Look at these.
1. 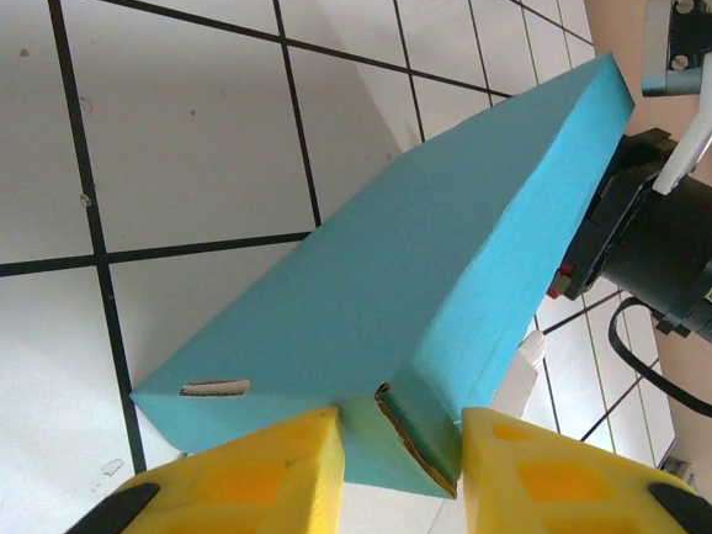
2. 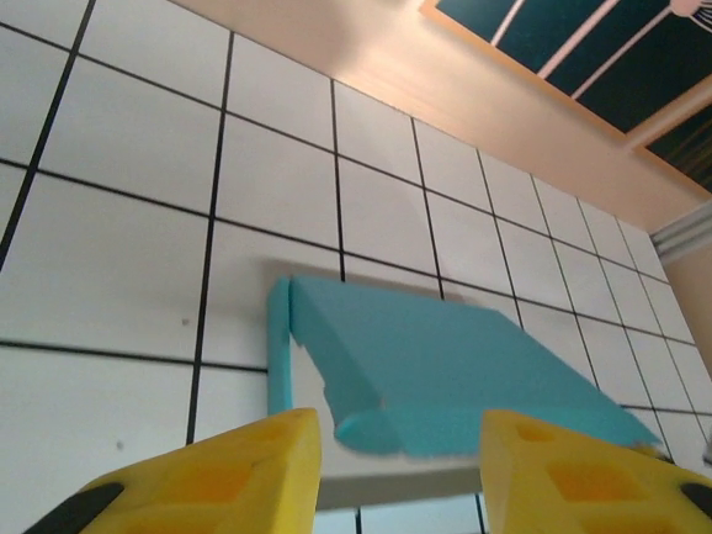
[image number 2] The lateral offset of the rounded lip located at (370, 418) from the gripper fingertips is 1.1 cm to the left.
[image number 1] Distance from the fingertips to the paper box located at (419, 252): 5.0 cm.
